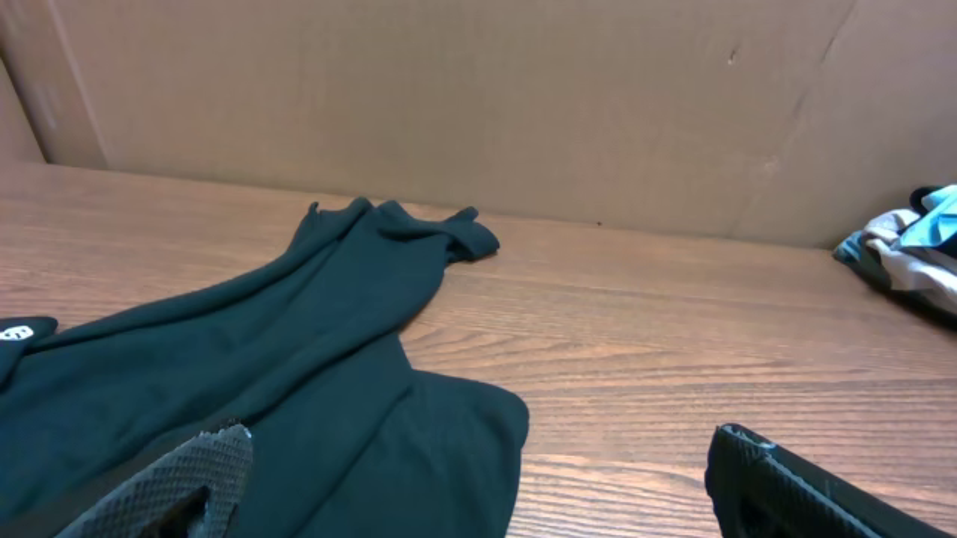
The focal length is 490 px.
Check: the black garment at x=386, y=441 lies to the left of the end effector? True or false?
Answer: True
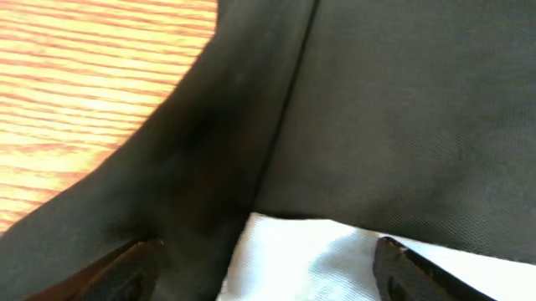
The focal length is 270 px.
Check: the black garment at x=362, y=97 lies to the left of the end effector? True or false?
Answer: False
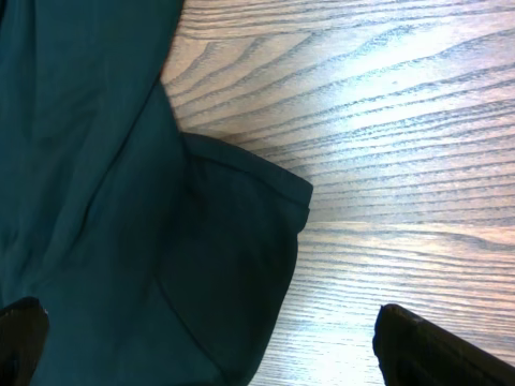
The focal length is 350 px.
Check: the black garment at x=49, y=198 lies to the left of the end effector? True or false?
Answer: True
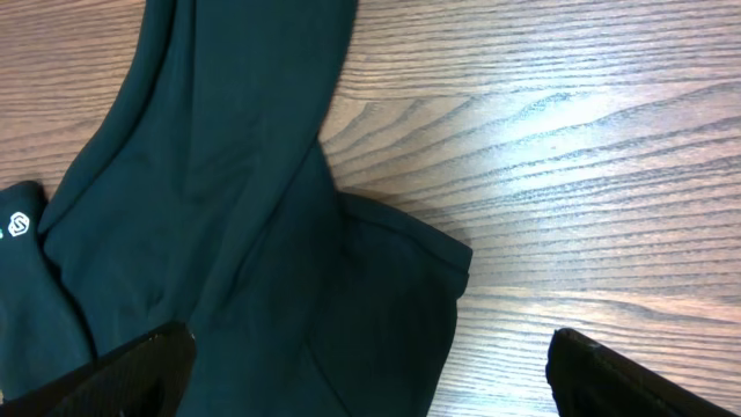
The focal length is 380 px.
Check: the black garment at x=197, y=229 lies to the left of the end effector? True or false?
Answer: True
